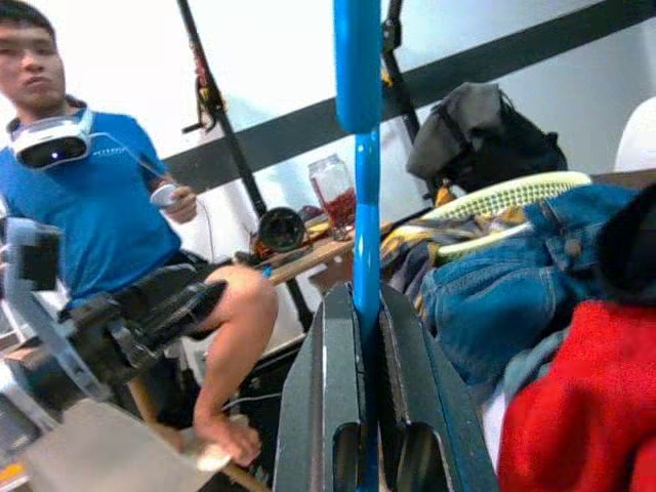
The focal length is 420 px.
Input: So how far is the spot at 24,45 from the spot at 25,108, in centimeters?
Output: 15.0 centimeters
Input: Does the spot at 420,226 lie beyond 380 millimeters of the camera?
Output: yep
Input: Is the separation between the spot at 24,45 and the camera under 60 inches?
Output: yep
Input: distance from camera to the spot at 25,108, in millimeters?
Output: 1058 millimeters
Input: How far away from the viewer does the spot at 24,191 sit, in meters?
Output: 1.056 meters
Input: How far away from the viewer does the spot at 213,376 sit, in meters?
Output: 0.908 meters
